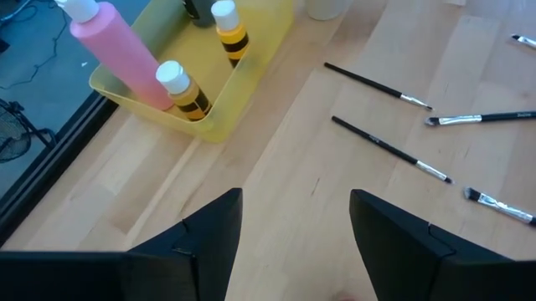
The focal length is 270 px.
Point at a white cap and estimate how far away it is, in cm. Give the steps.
Location: (172, 76)
Edge pixels: (162, 64), (184, 90)
Size in the image = √((184 - 162)² + (90 - 64)²) = 34 px
Real size ≈ 3.3 cm
Distance = focal length × real size / size in the image = 270 × 3.3 / 34 = 26.2 cm
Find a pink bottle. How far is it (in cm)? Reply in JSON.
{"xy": [101, 29], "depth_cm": 26.2}
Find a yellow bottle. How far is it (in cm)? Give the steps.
Location: (233, 37)
Edge pixels: (219, 36), (243, 26)
Size in the image = √((243 - 219)² + (36 - 26)²) = 26 px
Real size ≈ 2.9 cm
Distance = focal length × real size / size in the image = 270 × 2.9 / 26 = 30.1 cm
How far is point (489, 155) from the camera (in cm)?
27.5
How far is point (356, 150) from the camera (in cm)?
30.5
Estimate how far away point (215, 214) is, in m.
0.079
